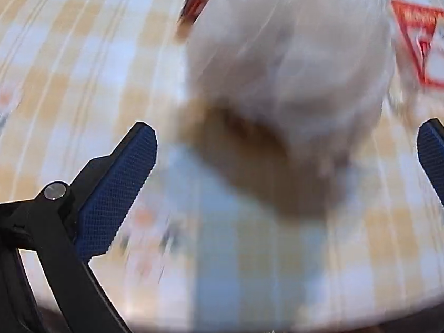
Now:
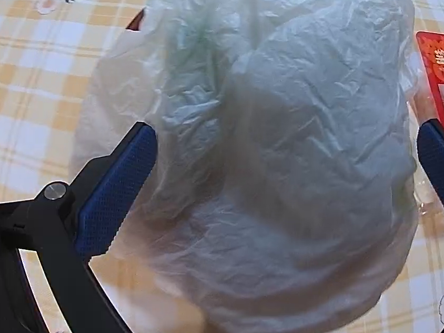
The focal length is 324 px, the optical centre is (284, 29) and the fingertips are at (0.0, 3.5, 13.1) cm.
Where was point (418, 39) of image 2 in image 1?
[391, 3]
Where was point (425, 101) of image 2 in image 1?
[397, 42]
